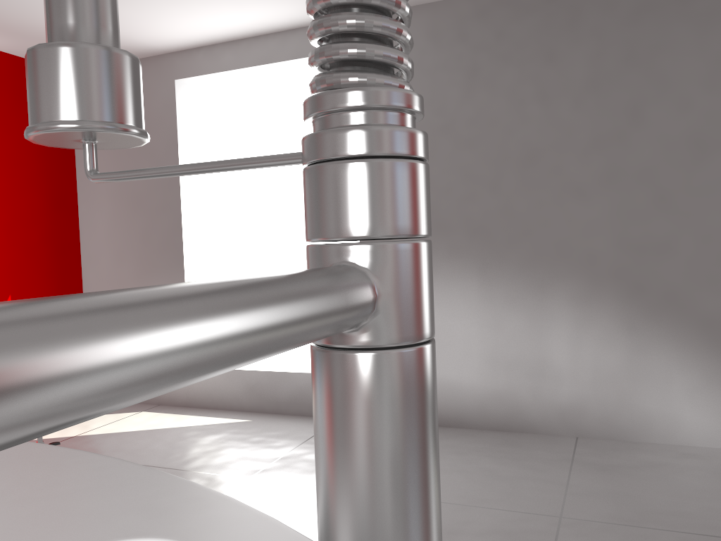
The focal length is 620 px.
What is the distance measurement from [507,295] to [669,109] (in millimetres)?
1321

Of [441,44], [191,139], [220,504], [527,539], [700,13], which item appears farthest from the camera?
[191,139]

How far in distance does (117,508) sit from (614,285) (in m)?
3.27

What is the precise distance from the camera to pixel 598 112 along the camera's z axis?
136 inches

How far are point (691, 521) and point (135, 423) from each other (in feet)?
11.0

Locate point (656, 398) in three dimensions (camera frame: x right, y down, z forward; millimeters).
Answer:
(1619, 699, 3415)

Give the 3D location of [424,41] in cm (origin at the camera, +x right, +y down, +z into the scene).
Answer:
(39, -139, 381)

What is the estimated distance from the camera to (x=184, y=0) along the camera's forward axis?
11.8ft

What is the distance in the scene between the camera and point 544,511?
262 centimetres

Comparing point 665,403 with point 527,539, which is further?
point 665,403

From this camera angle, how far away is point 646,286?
11.2ft

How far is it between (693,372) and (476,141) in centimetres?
175

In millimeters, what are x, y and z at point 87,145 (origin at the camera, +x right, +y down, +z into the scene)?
(-107, -49, 245)

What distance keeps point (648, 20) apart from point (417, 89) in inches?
51.7

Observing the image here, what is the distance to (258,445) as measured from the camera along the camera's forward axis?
3.67 m

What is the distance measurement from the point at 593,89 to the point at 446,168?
92 cm

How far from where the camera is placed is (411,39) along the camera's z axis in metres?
0.20

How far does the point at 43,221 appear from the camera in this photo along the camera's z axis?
464 cm

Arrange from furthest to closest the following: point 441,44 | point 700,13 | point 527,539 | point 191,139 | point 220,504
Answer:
1. point 191,139
2. point 441,44
3. point 700,13
4. point 527,539
5. point 220,504

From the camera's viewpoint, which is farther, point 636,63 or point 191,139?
point 191,139

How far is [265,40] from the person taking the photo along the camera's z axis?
13.9 ft

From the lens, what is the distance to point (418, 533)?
0.19 m

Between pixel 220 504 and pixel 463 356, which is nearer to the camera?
pixel 220 504
